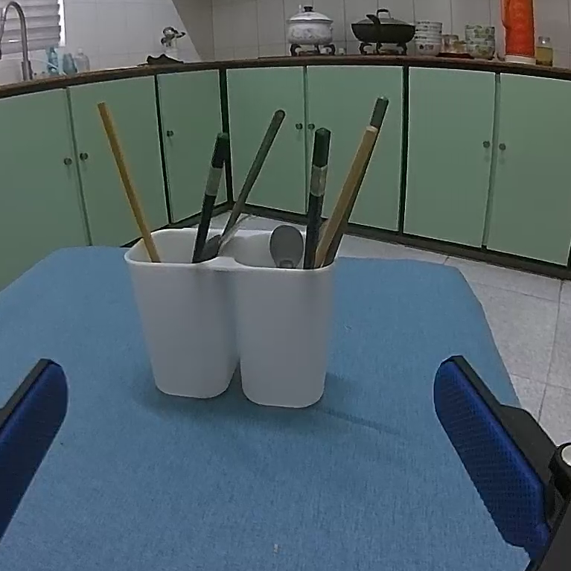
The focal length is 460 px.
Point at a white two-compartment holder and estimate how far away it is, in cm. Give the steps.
Pixel: (222, 313)
Edges: (139, 313), (330, 321)
Span in pixels = sqrt((330 - 139)^2 + (321 - 313)^2) = 191 px
True span ≈ 14.3 cm
Distance from the camera = focal length * true span / span in pixels = 460 * 14.3 / 191 = 34.4 cm
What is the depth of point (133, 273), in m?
0.330
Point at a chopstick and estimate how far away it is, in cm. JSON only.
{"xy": [152, 249], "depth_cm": 35.5}
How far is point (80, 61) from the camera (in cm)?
210.6
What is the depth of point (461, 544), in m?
0.207
